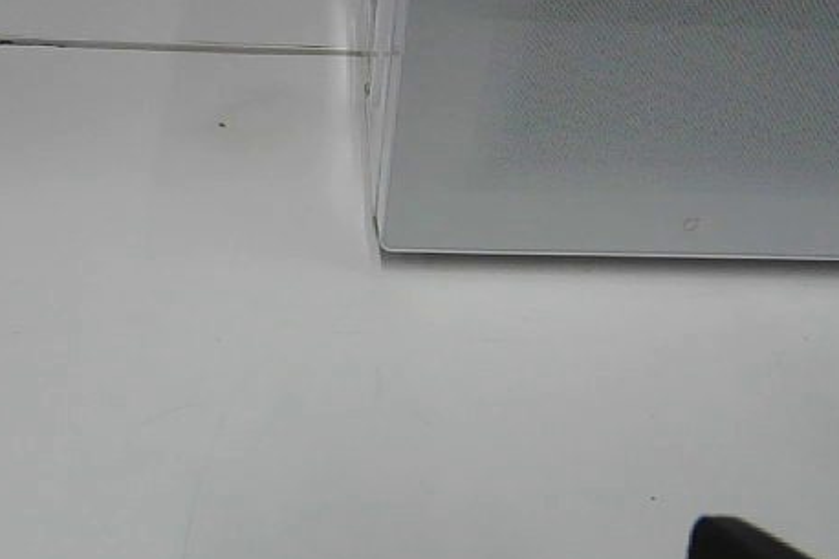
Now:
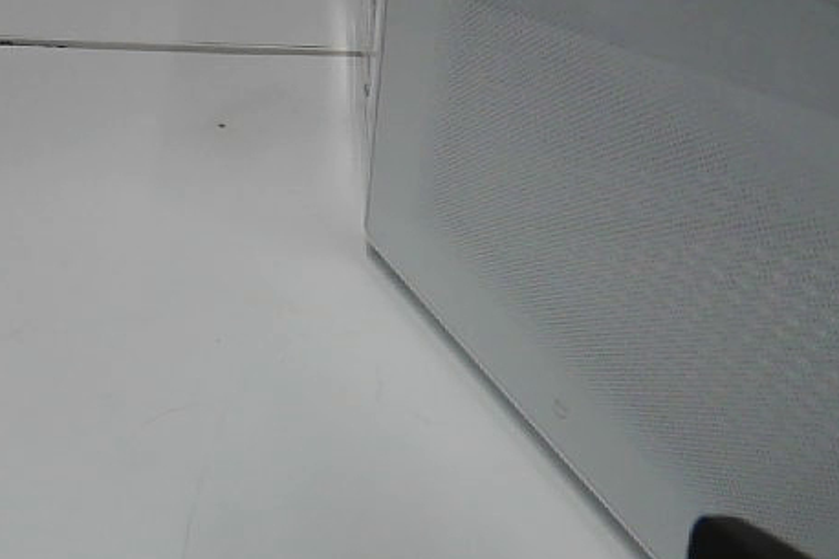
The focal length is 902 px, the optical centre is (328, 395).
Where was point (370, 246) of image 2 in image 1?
[379, 245]
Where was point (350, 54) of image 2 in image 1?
[350, 53]
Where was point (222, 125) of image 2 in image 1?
[222, 125]
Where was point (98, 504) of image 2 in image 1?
[99, 505]
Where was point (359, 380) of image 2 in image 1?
[361, 380]
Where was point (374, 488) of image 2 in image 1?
[376, 488]
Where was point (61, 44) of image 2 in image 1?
[61, 44]
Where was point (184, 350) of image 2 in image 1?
[185, 350]
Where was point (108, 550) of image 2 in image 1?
[110, 551]
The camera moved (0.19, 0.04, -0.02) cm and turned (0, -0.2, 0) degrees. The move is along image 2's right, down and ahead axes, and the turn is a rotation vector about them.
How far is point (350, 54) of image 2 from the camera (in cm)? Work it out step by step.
Match in image 1: (350, 53)
Lens distortion: small
With the camera's turn undone = (350, 53) rotated by (0, 0.2, 0) degrees = (353, 53)
Shift in x = 353 − 350 = 3 px, too small to triangulate
Depth ≈ 70.4 cm
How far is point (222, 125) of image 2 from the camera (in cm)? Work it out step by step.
Match in image 1: (222, 125)
Lens distortion: small
With the camera's turn undone = (222, 125) rotated by (0, 0.2, 0) degrees = (225, 125)
Shift in x = 225 − 222 = 3 px, too small to triangulate
Depth ≈ 63.5 cm
